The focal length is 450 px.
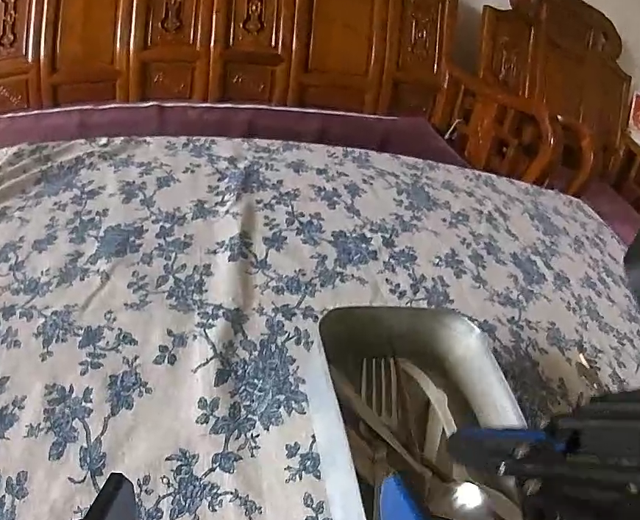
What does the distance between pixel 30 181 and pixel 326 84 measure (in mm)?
951

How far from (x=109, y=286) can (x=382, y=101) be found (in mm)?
1134

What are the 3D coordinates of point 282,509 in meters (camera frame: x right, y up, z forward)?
(-0.019, -0.139, 0.225)

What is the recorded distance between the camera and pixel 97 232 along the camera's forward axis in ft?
1.351

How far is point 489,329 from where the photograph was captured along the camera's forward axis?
402mm

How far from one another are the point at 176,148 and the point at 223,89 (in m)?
0.694

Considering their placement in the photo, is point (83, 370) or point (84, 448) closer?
point (84, 448)

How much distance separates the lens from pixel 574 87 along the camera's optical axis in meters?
1.368

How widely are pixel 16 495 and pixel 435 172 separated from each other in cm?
67.5

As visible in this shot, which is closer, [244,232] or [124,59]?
[244,232]

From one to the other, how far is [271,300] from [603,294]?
45.1cm

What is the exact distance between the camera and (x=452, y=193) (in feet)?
2.116

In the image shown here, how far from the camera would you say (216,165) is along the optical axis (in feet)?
1.860

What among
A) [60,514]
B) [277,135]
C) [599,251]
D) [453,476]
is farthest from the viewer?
[277,135]

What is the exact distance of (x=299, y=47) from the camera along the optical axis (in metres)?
1.195

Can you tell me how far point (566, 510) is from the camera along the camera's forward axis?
0.402ft

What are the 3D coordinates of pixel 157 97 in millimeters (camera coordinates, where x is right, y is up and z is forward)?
(-436, 482, 1174)

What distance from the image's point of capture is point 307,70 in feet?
4.024

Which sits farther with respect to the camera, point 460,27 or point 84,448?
point 460,27

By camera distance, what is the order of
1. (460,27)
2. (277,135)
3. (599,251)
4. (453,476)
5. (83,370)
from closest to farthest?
(453,476)
(83,370)
(599,251)
(277,135)
(460,27)

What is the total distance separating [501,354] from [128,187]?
0.431 m

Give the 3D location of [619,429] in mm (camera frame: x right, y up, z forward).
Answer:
(133, -63, 156)

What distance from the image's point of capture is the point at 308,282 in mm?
399
